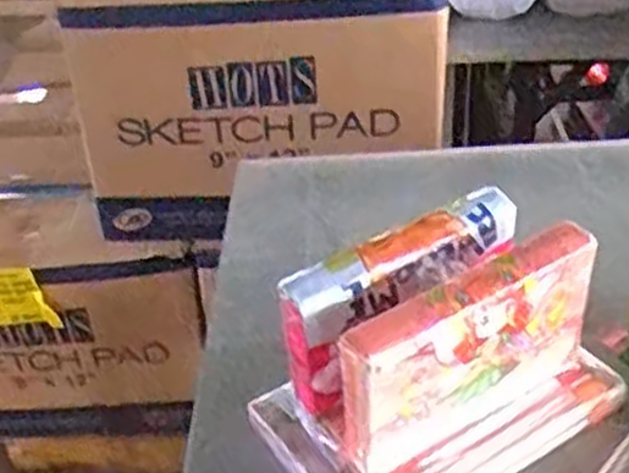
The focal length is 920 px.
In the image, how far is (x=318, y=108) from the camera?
1201 mm

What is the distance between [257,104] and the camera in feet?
3.952

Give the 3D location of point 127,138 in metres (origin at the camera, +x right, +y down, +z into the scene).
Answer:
(-0.256, -0.134, 1.261)

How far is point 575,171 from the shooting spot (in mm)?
774

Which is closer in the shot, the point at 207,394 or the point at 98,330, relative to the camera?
the point at 207,394

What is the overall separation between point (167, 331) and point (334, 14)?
1.785ft

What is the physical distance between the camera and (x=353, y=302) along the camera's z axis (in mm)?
491

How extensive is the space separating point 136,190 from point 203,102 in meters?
0.188

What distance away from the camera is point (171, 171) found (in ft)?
4.250

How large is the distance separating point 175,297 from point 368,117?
15.70 inches

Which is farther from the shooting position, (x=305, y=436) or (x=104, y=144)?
(x=104, y=144)

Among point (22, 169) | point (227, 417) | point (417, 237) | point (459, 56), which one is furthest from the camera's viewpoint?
point (22, 169)

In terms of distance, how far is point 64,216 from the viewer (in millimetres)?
1402

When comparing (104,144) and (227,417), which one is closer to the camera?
(227,417)

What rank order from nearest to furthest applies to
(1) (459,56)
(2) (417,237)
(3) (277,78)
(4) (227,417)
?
(2) (417,237) < (4) (227,417) < (3) (277,78) < (1) (459,56)

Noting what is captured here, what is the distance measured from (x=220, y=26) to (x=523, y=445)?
0.744 meters

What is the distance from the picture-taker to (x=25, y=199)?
4.841ft

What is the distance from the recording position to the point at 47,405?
1.544 m

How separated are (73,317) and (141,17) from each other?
0.483m

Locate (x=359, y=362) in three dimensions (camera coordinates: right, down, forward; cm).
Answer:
(2.1, 5.9, 44.2)

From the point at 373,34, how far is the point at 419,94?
105 mm

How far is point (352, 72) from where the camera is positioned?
1.179m

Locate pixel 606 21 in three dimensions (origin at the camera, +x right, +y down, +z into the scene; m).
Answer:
(0.457, -0.336, 1.427)
